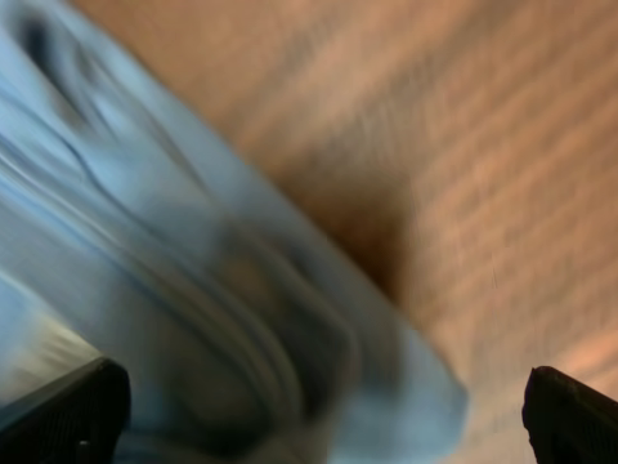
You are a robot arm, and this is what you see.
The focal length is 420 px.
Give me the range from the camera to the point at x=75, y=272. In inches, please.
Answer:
The point at x=75, y=272 sits 4.9 in from the camera.
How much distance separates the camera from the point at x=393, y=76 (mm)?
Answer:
The point at x=393, y=76 appears at a camera distance of 115 mm.
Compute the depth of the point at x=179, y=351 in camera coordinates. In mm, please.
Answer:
The point at x=179, y=351 is at a depth of 126 mm.
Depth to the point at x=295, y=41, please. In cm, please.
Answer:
The point at x=295, y=41 lies at roughly 11.6 cm from the camera.
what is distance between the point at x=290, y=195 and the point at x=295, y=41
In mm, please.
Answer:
The distance from the point at x=290, y=195 to the point at x=295, y=41 is 42 mm.
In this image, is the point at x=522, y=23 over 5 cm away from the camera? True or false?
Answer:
true
